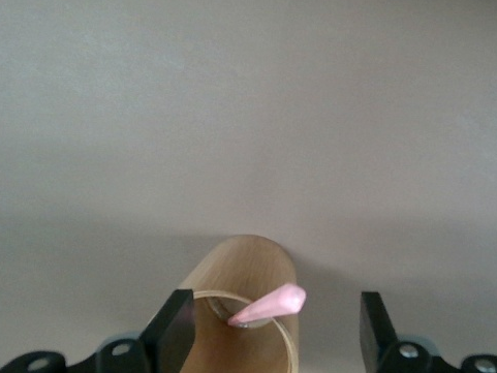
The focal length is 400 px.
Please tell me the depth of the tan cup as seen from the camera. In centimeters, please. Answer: 25.6
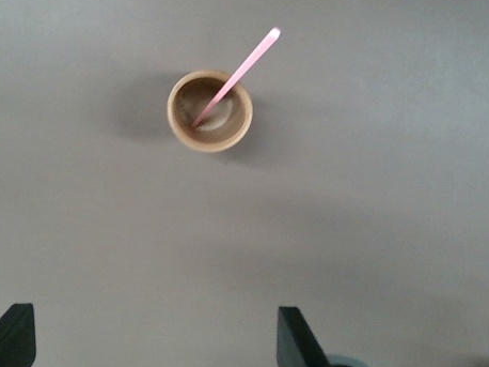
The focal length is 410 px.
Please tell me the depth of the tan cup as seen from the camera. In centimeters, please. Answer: 49.7
